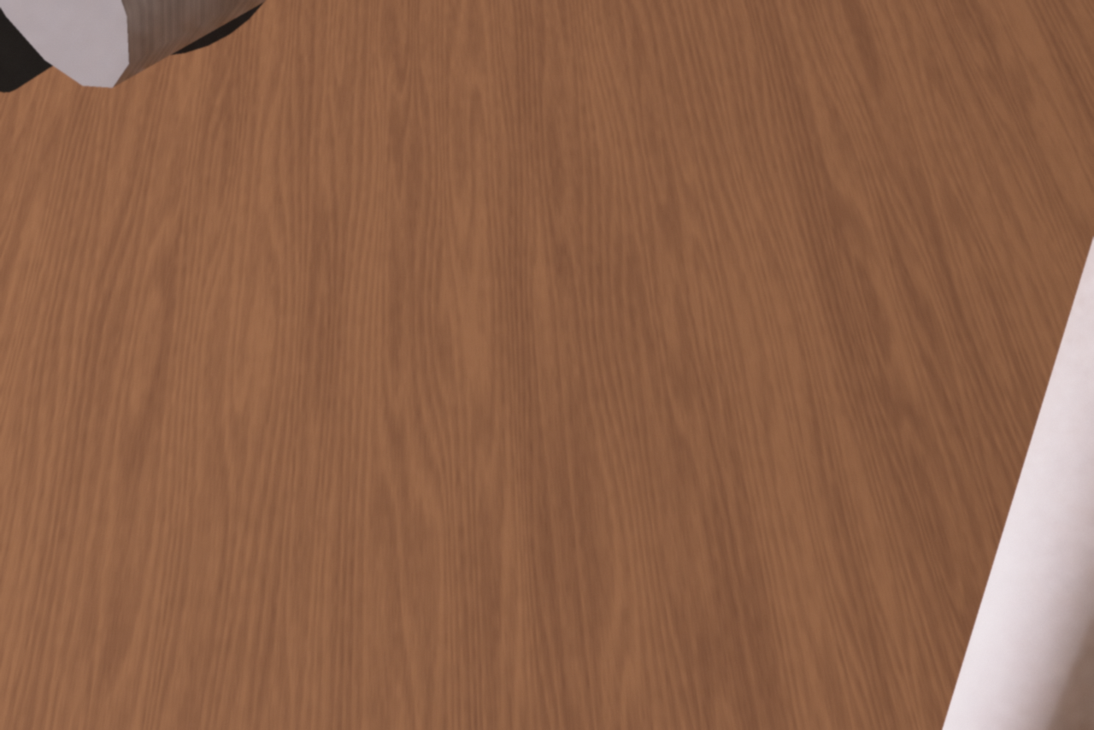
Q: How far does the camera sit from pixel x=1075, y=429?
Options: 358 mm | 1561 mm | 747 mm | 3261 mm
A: 358 mm
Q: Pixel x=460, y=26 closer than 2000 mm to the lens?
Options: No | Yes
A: Yes
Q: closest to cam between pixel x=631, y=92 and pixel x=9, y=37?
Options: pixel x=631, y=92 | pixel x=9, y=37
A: pixel x=9, y=37
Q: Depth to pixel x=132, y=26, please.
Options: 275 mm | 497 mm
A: 275 mm
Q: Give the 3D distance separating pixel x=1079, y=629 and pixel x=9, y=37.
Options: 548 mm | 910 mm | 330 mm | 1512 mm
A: 330 mm
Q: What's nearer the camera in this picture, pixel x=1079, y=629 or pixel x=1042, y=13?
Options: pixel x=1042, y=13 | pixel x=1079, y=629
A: pixel x=1079, y=629
